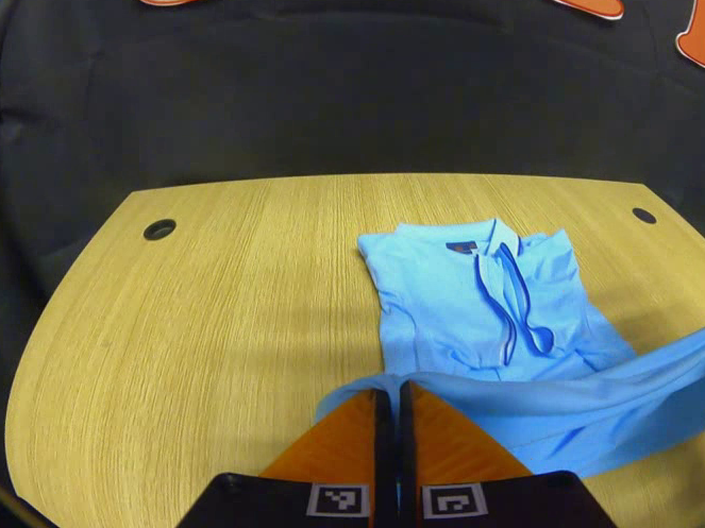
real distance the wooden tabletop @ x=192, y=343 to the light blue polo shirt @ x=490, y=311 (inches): 12
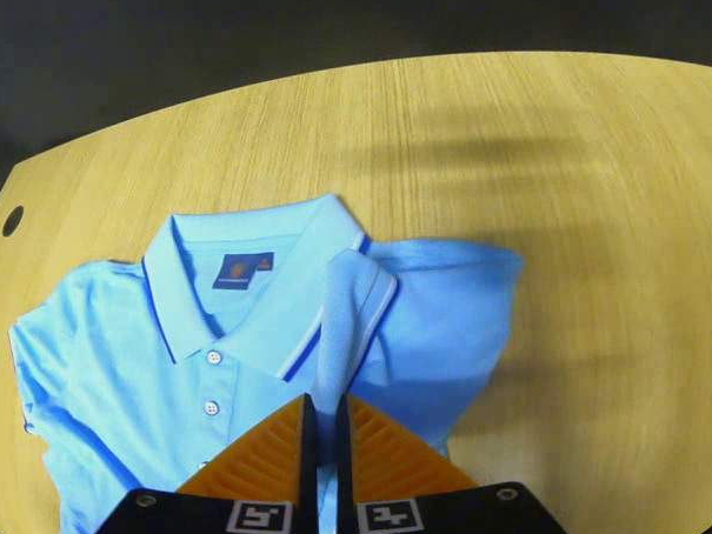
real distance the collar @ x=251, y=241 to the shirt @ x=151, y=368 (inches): 5
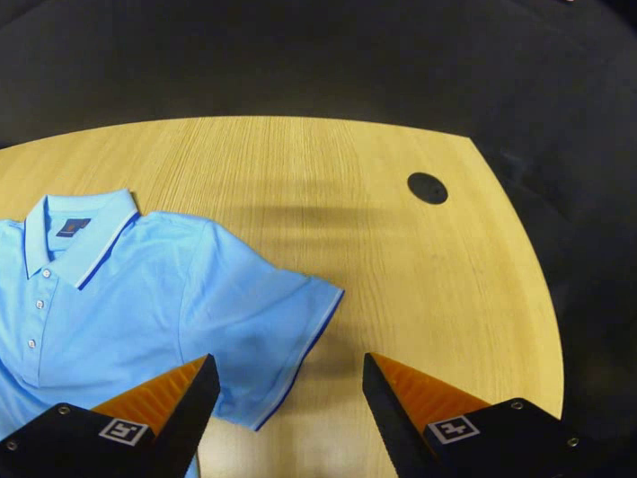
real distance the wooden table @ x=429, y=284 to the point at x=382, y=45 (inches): 11
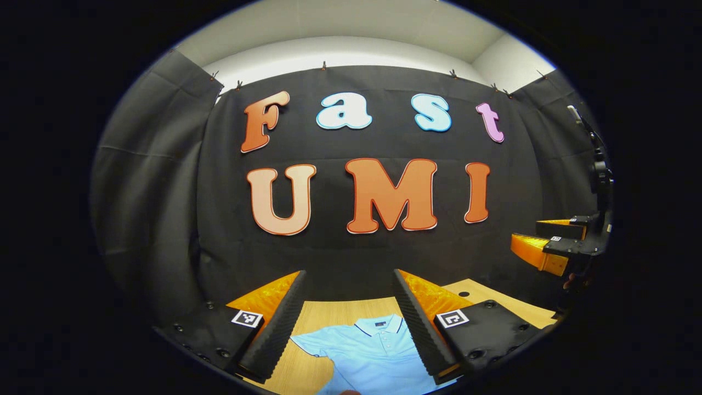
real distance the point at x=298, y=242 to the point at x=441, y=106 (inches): 41
